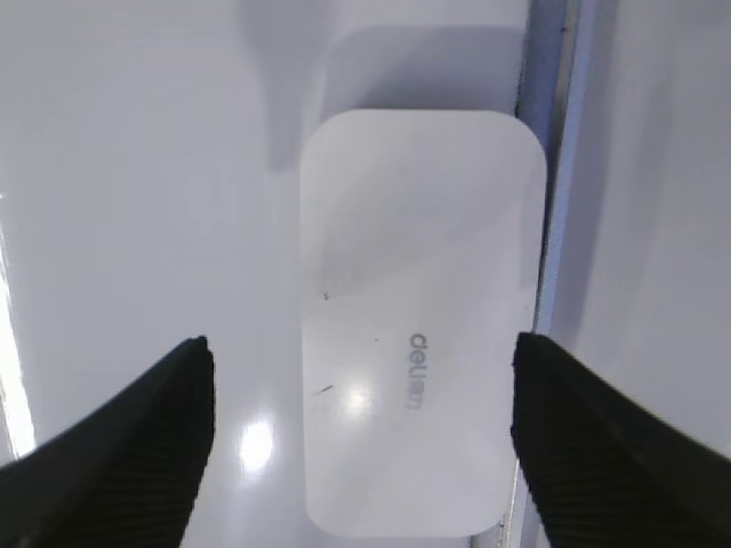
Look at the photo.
### Please tell me the depth of the point at <207, 232> as seen from the camera.
0.174 m

### Along the viewing direction, how far away is the point at <615, 312>?
0.190 m

### Depth to the point at <660, 69>, please.
0.164 m

### So how far away from us is the point at <48, 430> in this picture?
0.197 m

### Estimate depth: the point at <412, 426>.
0.162 m

### How far does the camera sit from the point at <1, 347>?
0.186 m

### how far away is the point at <189, 349> from the camera in this shot
0.109 m

### Length of the straight line joining the point at <207, 232> and the point at <1, 347>?
0.081 m

